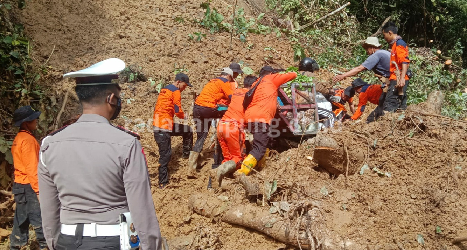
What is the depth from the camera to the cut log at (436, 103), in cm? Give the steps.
Opposite edges: (437, 90), (437, 114)
Physical span across the line of sight ≈ 36.4 cm
Span in pixels = 114 - 90 = 24 px
Focal length ≈ 330 px
Depth = focal length * physical span / span in pixels = 330 * 36.4 / 24 = 500.5 cm
